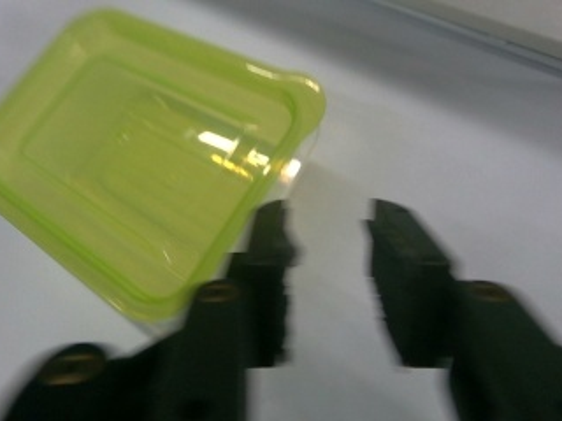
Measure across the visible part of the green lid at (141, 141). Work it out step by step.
Actual size ≈ 15.3 cm
Edge pixels: (52, 256), (214, 48)
Size in the image = √((214 - 52)² + (256 - 48)²) = 264 px
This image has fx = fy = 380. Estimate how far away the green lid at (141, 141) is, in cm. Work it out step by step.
Distance = focal length × actual size / size in the image = 380 × 15.3 / 264 = 22.0 cm
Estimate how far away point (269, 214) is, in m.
0.099
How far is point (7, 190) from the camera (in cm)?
23.0
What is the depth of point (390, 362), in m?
0.156
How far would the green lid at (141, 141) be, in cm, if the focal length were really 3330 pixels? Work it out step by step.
Distance = focal length × actual size / size in the image = 3330 × 15.3 / 264 = 193.0 cm
